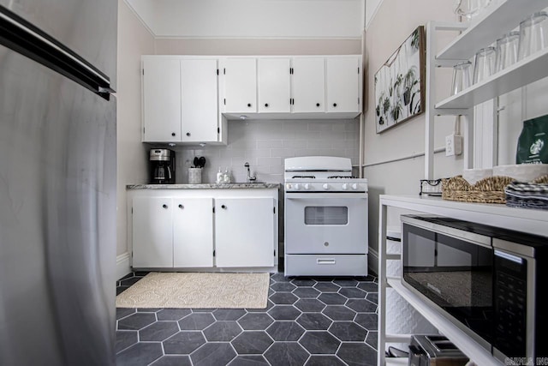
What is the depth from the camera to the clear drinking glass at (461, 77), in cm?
93.3
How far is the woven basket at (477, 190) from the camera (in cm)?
61.6
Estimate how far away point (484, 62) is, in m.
0.856
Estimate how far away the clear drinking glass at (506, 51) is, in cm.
74.9
